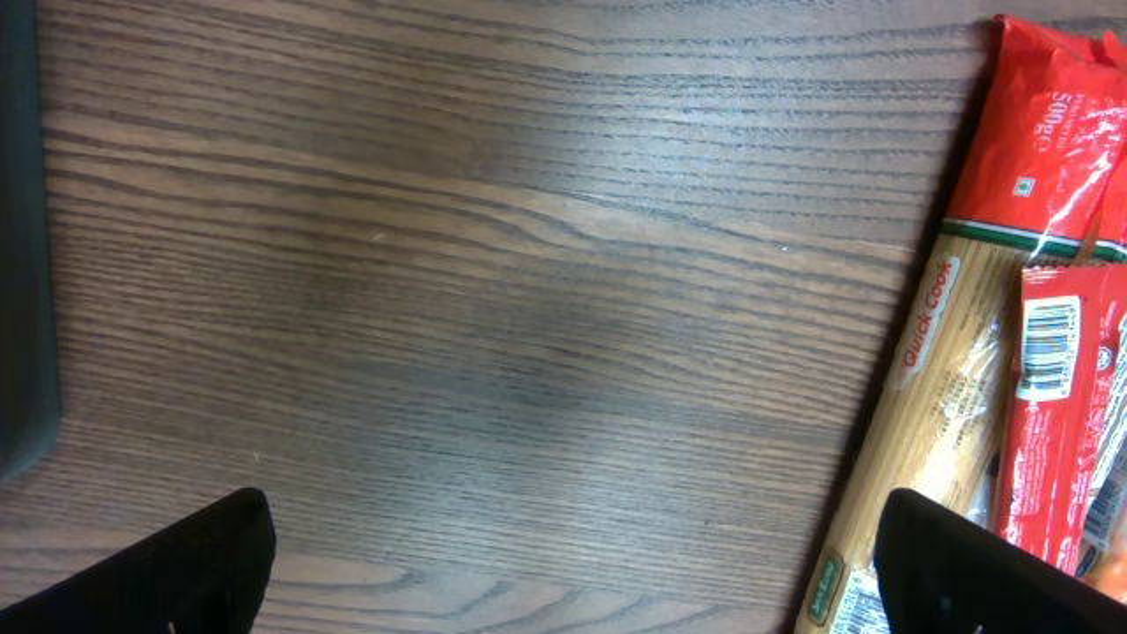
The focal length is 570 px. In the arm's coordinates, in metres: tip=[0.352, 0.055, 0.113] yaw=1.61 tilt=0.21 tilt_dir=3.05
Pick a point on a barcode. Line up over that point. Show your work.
Barcode: pixel (1050, 346)
Going straight down, the gripper lands at: (554, 329)
Offset right in the image ≈ 0.151 m
Offset up in the image ≈ 0.008 m (measured parallel to the ground, though from here the point appears below the landing spot)
Image right, in the arm's axes = (cos(yaw), sin(yaw)) = (cos(1.61), sin(1.61)) = (-0.039, 0.999)
Image up, in the arm's axes = (-sin(yaw), cos(yaw)) = (-0.999, -0.039)
Move = offset right · image right + offset up · image up = 0.151 · (-0.039, 0.999) + 0.008 · (-0.999, -0.039) = (-0.014, 0.151) m
Target = tip + move = (0.352, 0.055) + (-0.014, 0.151) = (0.338, 0.206) m
Distance to move = √((-0.014)² + 0.151²) = 0.152 m
Lined up before the move (within 0.02 m)? 0.152 ≥ 0.02, so no
